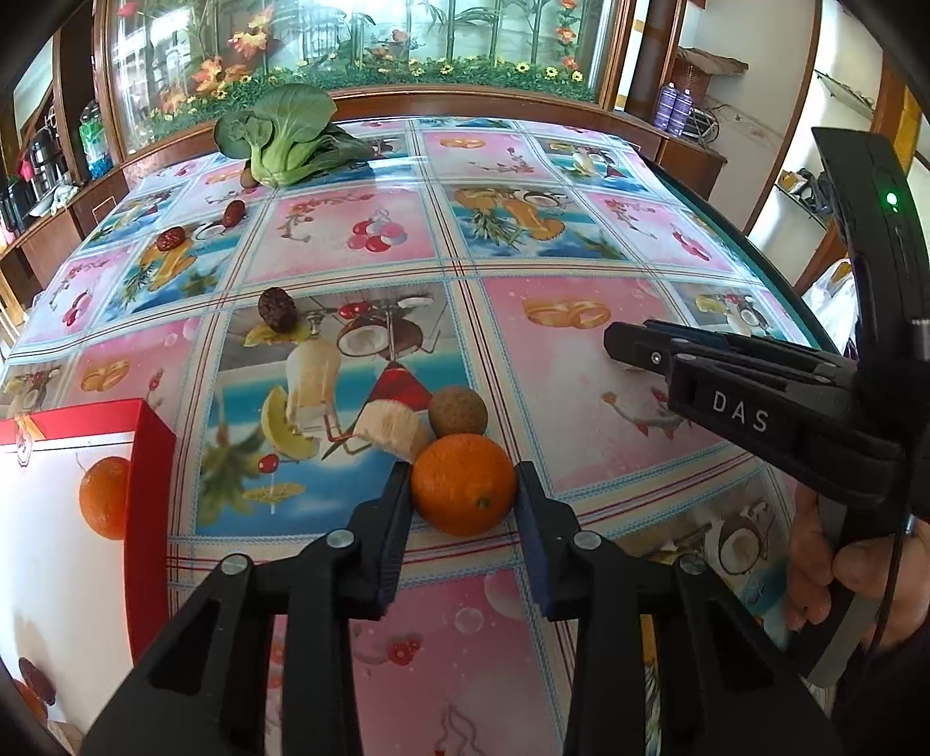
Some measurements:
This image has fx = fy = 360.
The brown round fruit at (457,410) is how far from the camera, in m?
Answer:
Approximately 0.125 metres.
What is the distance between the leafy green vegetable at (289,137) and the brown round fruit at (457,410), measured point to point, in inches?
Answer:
Close to 11.8 inches.
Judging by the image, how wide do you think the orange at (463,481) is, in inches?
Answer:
1.3 inches wide.
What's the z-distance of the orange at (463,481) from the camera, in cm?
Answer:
I'd say 10.0 centimetres.
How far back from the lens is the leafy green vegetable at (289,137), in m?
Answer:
I'd say 0.239 metres.
